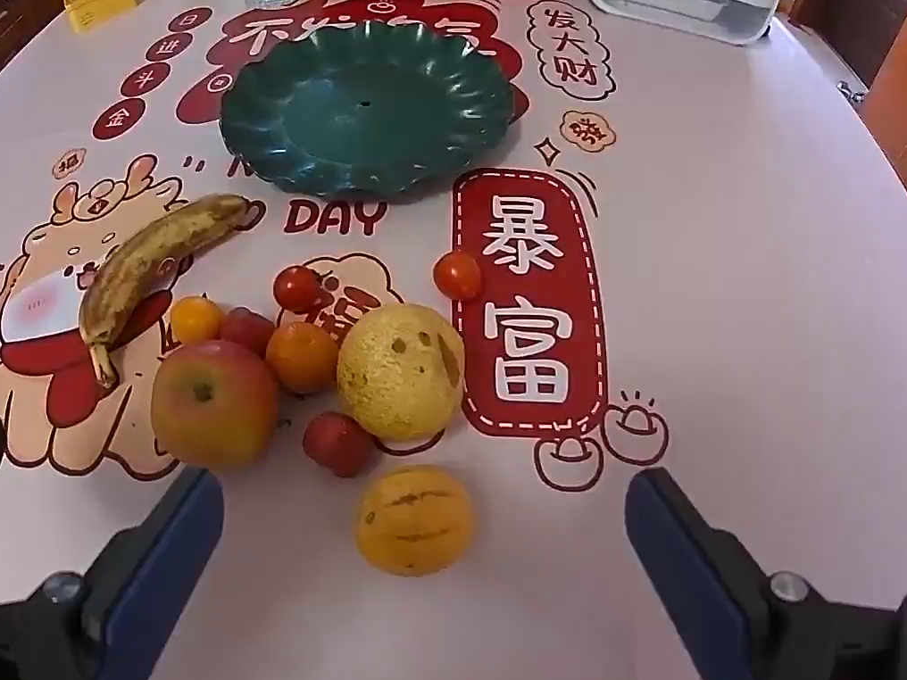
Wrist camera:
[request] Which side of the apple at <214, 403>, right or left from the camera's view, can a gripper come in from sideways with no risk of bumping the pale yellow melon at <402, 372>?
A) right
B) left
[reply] B) left
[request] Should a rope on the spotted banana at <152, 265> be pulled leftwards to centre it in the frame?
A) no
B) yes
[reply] A) no
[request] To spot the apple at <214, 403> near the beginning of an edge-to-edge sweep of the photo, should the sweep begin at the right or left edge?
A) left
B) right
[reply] A) left
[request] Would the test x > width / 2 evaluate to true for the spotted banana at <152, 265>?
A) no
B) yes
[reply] A) no
